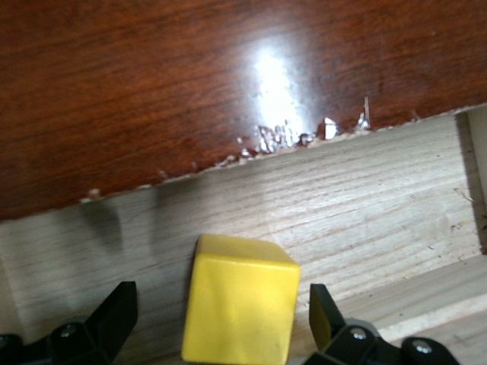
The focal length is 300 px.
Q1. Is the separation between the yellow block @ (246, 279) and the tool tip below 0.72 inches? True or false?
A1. false

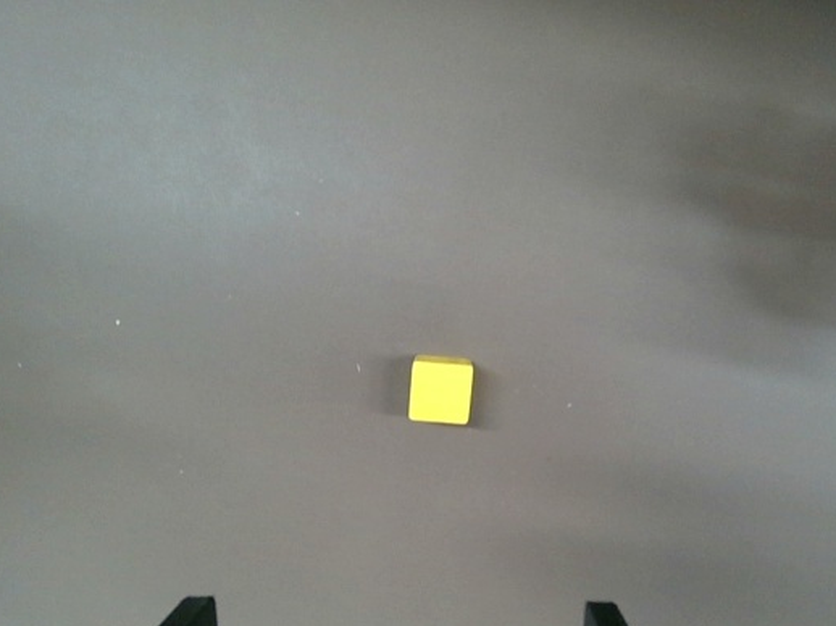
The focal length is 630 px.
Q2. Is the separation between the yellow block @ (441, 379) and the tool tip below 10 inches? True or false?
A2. false

